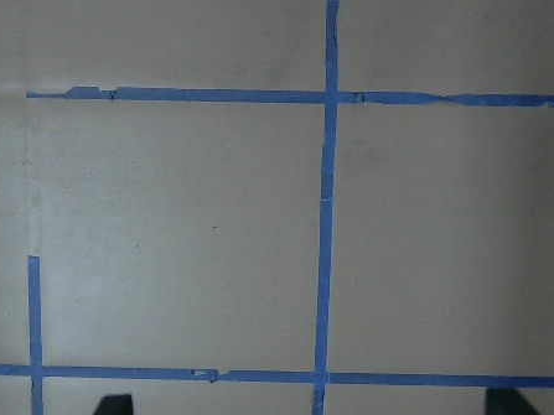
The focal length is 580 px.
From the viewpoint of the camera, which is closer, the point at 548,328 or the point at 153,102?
the point at 153,102

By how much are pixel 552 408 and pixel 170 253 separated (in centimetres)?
35.9

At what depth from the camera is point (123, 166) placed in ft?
1.569

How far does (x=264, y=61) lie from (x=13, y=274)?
0.279 meters

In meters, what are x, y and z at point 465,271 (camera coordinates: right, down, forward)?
(0.160, 0.055, 0.494)

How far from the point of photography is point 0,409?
0.504 meters

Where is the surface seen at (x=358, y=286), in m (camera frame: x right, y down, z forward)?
(0.070, 0.068, 0.495)

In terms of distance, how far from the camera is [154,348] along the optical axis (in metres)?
0.499

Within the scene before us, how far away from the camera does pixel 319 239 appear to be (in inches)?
19.25

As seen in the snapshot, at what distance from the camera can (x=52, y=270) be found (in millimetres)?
489

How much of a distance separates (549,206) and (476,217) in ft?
0.202

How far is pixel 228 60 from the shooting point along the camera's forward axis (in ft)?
1.536

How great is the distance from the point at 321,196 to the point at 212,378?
0.604 feet

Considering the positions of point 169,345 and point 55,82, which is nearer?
point 55,82

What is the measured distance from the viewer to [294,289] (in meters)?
0.494

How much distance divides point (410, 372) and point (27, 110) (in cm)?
39.3

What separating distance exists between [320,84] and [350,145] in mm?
56

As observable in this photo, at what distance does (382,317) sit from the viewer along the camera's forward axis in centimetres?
49.8

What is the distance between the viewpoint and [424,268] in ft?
1.618

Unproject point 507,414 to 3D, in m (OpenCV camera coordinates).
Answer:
(0.053, 0.047, 0.134)
